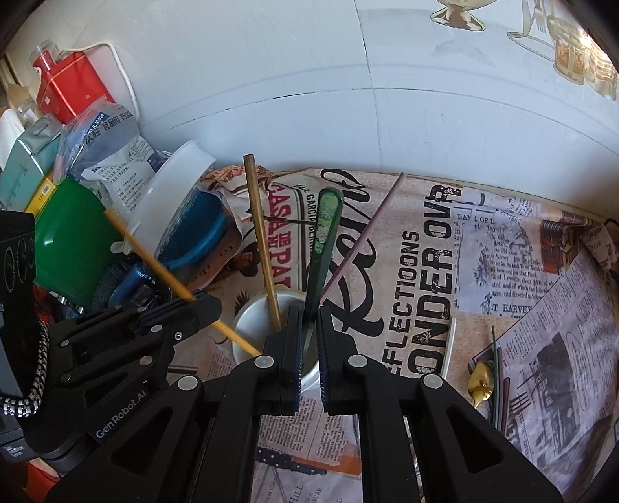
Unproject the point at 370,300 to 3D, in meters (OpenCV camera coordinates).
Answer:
(0.071, 0.056, 0.273)

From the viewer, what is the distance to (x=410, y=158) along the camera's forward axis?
0.917ft

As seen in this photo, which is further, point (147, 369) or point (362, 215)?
point (362, 215)

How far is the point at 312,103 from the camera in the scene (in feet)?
0.825

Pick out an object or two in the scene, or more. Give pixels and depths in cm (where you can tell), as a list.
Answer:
- white tiled wall (272, 74): 22.6 cm
- newspaper-print cloth (507, 270): 23.7 cm
- green-handled utensil (321, 254)
- white lid (162, 195): 23.4 cm
- blue bowl (197, 235): 32.7 cm
- brown chopstick (262, 239): 18.2 cm

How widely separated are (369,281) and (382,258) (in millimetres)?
35

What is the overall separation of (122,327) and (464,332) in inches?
12.33

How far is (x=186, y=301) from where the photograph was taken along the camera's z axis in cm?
13.4

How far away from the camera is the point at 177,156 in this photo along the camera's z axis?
9.64 inches

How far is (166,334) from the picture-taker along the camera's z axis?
0.105m

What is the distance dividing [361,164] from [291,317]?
26.9 centimetres

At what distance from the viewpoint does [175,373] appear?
0.911 feet

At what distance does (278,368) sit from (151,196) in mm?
248

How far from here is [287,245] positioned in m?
0.343

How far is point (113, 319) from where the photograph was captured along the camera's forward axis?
112 millimetres

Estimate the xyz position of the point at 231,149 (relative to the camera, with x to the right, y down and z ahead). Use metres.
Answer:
(-0.124, -0.162, 0.350)

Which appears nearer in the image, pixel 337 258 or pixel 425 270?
pixel 425 270

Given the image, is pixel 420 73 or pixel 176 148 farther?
pixel 176 148
